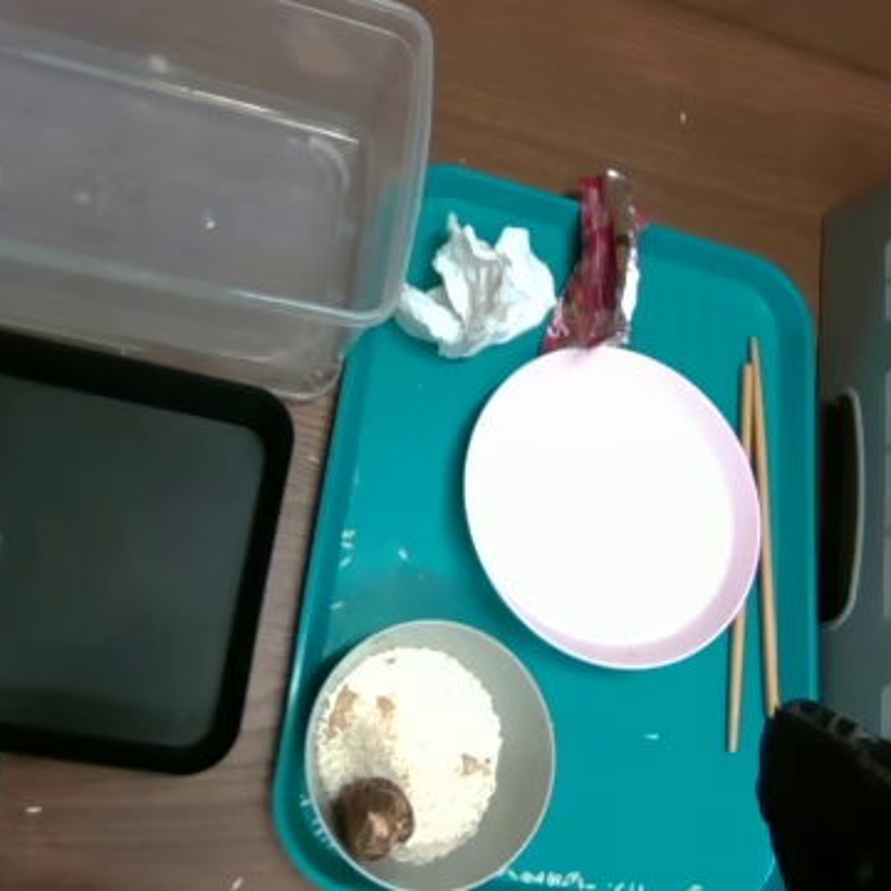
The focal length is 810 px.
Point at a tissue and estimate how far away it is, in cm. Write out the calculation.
Pixel: (491, 300)
Edges: (433, 261), (536, 325)
Apparent size = sqrt((536 - 433)^2 + (325 - 261)^2) = 121 px
Actual size: about 7.2 cm
Distance = focal length * actual size / apparent size = 810 * 7.2 / 121 = 48.2 cm
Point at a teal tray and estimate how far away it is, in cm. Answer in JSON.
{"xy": [652, 825], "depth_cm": 43.0}
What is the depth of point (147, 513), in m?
0.41
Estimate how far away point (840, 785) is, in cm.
8.0
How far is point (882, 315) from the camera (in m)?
0.51
